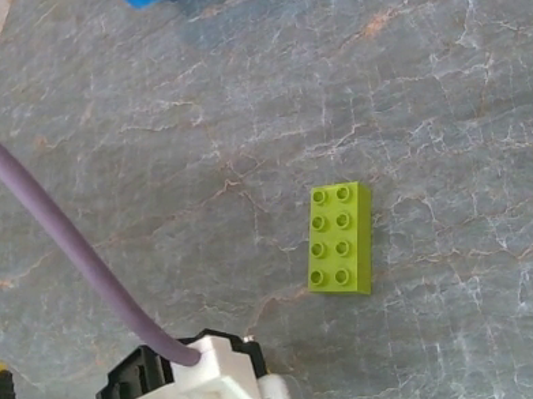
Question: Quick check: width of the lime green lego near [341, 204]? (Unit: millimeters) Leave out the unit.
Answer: 35

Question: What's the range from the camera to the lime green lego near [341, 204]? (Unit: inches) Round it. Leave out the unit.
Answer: 12

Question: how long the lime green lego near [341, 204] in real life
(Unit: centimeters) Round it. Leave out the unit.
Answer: 6

